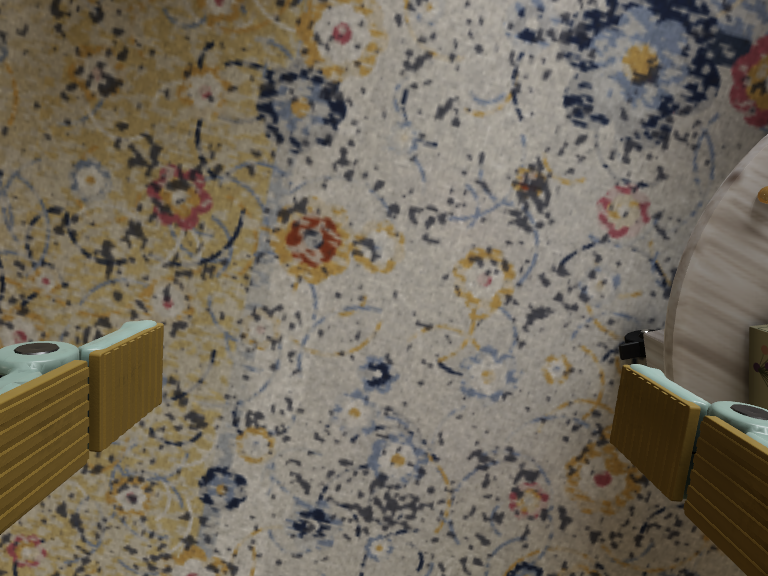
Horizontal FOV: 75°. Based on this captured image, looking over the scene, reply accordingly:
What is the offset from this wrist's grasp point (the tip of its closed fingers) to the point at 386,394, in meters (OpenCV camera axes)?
(0.001, 0.121, 0.548)

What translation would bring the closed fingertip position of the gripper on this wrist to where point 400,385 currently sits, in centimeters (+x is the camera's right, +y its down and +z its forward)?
(2.2, 10.7, 54.6)

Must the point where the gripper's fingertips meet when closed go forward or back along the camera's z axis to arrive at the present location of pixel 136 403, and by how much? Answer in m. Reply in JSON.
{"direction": "back", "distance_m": 0.022}

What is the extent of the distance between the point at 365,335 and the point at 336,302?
64 mm

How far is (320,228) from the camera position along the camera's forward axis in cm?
70.7

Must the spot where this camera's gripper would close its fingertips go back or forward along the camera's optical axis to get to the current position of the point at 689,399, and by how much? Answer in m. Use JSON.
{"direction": "back", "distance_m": 0.038}

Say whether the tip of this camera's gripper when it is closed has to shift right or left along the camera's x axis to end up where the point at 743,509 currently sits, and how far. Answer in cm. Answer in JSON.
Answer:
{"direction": "right", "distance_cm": 9.0}

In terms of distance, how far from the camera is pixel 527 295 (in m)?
0.722

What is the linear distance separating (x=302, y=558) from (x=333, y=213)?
0.537 m

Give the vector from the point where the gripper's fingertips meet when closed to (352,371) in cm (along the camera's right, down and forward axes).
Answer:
(-4.9, 8.6, 54.3)

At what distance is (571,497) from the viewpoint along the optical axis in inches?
30.35

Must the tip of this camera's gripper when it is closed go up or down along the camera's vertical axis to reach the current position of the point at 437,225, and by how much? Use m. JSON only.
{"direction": "up", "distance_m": 0.125}

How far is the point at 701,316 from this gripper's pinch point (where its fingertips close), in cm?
49.4

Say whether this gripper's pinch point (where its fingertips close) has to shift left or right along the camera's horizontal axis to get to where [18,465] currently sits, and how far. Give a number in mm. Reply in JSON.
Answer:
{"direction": "left", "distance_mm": 89}

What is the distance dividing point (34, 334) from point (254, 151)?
0.419 m

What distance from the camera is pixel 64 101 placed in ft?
2.233

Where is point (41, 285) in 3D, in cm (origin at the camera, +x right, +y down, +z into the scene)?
(-49.0, -0.4, 71.9)

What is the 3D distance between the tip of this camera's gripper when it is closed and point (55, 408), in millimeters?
110

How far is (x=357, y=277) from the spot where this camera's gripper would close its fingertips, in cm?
52.6

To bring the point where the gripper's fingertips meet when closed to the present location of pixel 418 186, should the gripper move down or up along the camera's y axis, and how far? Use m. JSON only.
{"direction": "up", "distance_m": 0.178}
